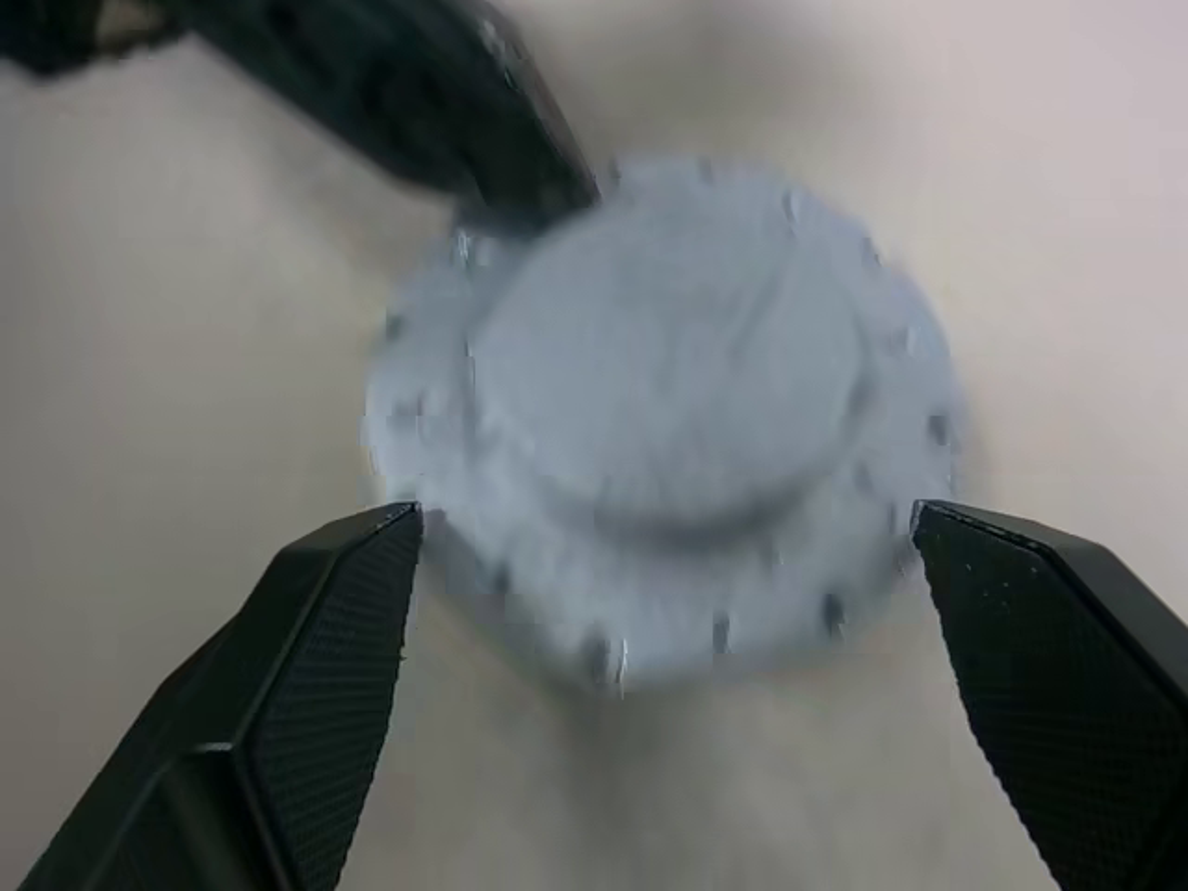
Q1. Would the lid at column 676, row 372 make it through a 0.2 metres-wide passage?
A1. Yep

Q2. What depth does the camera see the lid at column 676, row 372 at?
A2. 0.106 metres

